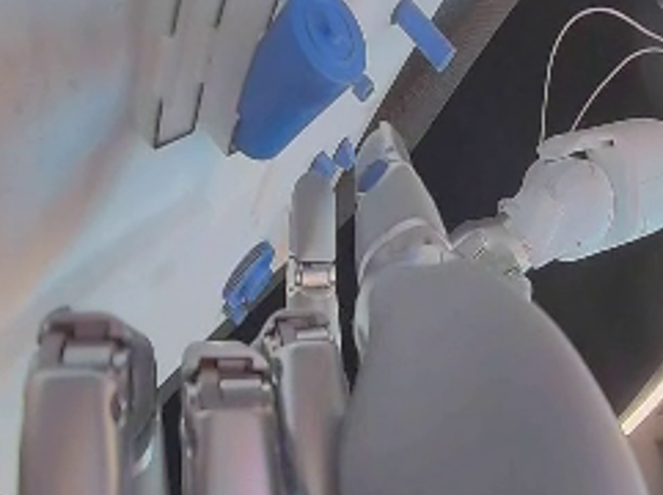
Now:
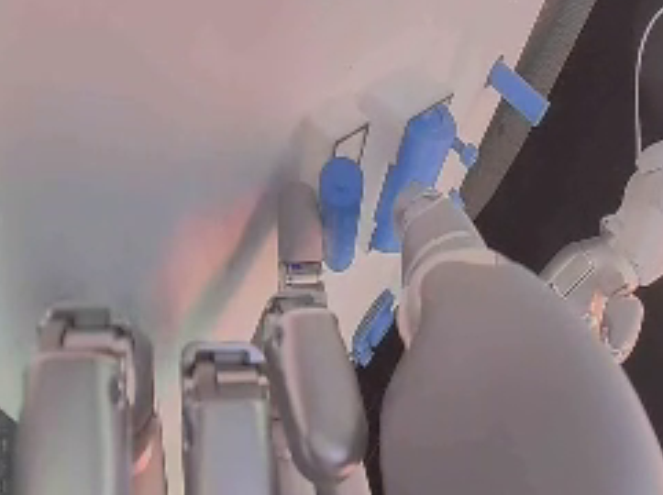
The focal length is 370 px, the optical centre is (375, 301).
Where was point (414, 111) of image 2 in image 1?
out of view
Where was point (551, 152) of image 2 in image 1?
[454, 139]
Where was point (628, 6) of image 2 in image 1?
[550, 11]
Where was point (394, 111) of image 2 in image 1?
out of view
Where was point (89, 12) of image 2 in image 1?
out of view
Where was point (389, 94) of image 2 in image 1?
out of view
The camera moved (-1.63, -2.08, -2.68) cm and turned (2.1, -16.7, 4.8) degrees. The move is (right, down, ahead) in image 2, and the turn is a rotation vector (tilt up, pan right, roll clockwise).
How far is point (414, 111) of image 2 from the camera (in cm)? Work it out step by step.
Match in image 1: out of view, so can't triangulate
Depth ≈ 13.2 cm
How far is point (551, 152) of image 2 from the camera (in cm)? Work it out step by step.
Match in image 1: (454, 139)
Lens distortion: too large to triangulate
Depth ≈ 75.3 cm
